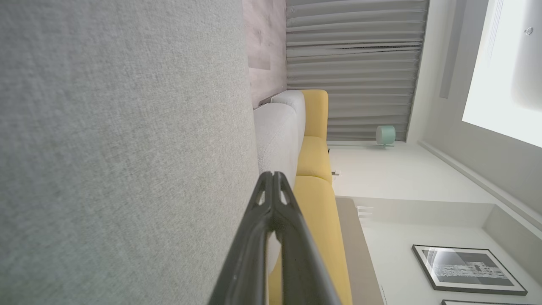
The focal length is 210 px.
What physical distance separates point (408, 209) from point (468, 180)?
0.922 metres

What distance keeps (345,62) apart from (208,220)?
3694 millimetres

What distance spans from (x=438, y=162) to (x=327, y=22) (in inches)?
101.31

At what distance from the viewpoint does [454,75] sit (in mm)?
2679

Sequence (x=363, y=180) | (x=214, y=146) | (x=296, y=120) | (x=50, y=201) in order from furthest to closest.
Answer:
(x=363, y=180), (x=296, y=120), (x=214, y=146), (x=50, y=201)

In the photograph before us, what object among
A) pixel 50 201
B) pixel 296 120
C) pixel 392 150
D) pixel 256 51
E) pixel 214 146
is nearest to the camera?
pixel 50 201

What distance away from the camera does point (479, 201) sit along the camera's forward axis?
71.69 inches

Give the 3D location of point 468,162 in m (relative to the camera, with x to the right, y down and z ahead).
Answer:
(2.381, 0.015, 2.387)

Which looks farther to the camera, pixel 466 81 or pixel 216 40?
pixel 466 81

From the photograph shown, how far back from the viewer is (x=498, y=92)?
2.016m

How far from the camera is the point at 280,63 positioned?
2751mm

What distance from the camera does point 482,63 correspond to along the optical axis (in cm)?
221.3

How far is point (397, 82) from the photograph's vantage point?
3.228 metres

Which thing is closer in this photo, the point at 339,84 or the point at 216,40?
the point at 216,40

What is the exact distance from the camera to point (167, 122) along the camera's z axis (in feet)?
0.479

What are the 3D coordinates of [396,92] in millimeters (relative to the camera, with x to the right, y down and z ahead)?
(2034, -1114, 3280)

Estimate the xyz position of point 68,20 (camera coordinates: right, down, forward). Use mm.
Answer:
(-89, -62, 85)

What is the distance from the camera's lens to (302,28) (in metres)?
3.197

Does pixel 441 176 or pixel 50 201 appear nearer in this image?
pixel 50 201

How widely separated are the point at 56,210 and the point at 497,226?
277.6cm

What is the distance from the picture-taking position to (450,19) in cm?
272.8

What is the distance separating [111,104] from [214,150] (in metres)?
0.110

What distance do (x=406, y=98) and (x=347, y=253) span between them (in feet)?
9.892
